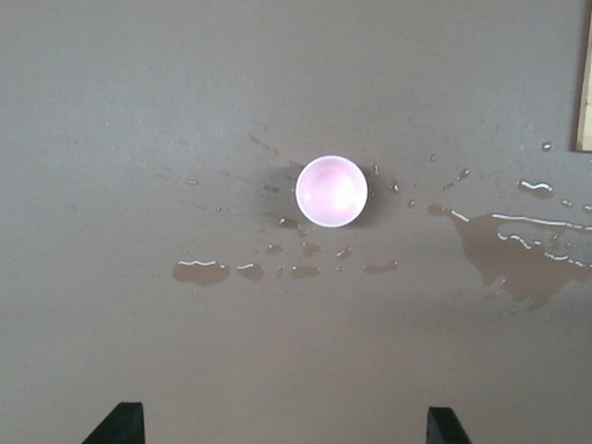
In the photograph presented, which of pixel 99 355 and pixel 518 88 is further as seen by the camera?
pixel 99 355

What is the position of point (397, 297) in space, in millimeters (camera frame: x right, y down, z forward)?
(133, 98, 617)

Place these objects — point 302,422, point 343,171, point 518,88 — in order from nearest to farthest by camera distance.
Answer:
point 343,171
point 518,88
point 302,422

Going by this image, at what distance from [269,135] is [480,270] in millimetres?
319

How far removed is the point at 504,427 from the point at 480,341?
0.422 ft

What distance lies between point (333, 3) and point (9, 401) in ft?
2.22

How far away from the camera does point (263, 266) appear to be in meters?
0.62

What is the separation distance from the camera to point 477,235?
603 mm

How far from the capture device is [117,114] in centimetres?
61.5

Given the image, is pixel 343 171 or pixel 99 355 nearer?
pixel 343 171

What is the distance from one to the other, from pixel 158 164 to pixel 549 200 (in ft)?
1.62

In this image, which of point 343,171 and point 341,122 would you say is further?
point 341,122

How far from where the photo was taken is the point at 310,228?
0.61 metres

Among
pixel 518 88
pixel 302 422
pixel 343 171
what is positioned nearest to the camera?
pixel 343 171

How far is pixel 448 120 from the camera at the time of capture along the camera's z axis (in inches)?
23.31

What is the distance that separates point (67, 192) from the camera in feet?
2.06

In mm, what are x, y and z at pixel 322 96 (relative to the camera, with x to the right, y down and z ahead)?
(33, -153, 598)

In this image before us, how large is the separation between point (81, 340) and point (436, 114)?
54.7cm

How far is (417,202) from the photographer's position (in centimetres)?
60.4

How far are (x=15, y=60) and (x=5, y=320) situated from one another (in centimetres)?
33.5

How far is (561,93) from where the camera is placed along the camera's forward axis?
1.907 feet

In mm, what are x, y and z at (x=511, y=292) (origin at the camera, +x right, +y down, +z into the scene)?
(281, 91, 608)

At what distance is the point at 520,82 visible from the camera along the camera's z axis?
583 mm
